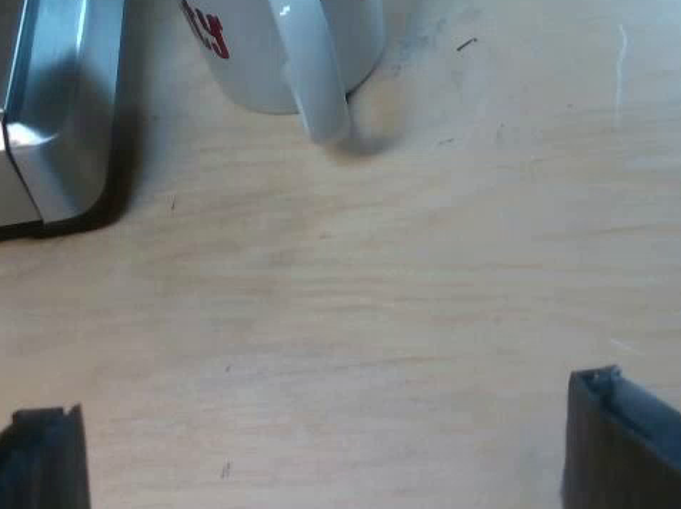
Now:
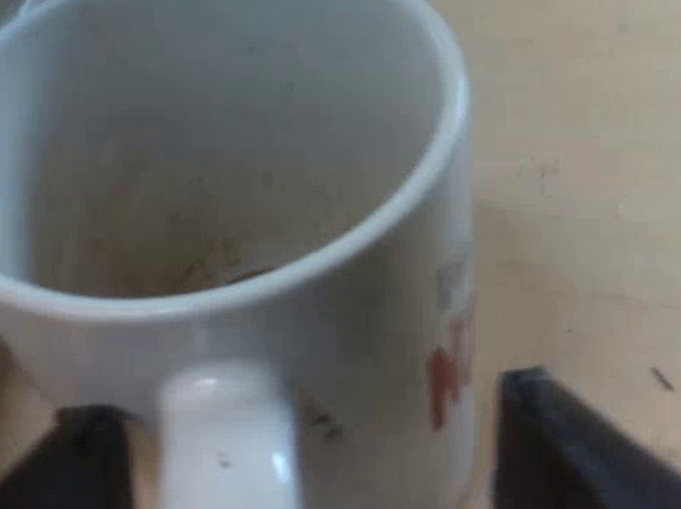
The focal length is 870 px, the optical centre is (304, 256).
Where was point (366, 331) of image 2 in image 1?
out of view
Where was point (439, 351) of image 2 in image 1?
out of view
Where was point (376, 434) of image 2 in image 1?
out of view
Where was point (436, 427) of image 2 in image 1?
out of view
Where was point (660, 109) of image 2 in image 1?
out of view
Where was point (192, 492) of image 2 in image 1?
out of view
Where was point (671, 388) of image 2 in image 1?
out of view
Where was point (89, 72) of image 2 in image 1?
out of view
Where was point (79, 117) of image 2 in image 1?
out of view
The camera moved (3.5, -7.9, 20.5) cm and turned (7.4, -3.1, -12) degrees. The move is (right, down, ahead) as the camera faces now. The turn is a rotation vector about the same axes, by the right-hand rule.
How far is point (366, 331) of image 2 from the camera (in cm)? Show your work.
Same point in image 1: out of view, so can't triangulate
Depth by eye ≈ 11.6 cm
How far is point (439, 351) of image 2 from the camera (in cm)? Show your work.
Same point in image 1: out of view, so can't triangulate
Depth by eye ≈ 13.4 cm
